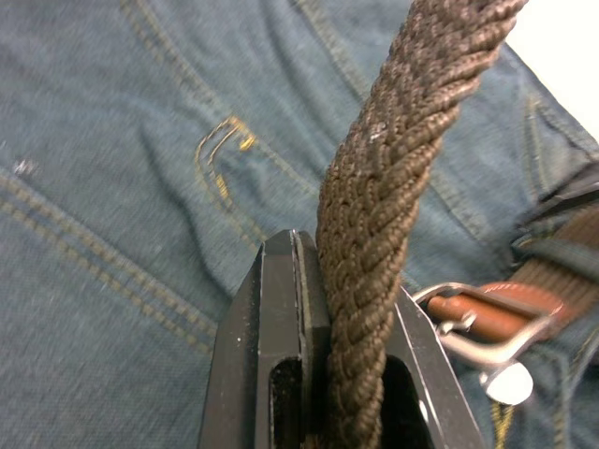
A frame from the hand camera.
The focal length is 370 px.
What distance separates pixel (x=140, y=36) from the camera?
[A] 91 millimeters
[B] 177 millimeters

[B] 177 millimeters

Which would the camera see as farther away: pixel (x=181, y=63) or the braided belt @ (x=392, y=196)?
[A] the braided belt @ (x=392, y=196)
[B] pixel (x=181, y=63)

[B] pixel (x=181, y=63)

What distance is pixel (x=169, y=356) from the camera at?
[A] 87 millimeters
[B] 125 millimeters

[B] 125 millimeters

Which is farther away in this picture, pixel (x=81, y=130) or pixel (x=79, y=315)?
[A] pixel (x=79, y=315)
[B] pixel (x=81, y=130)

[B] pixel (x=81, y=130)

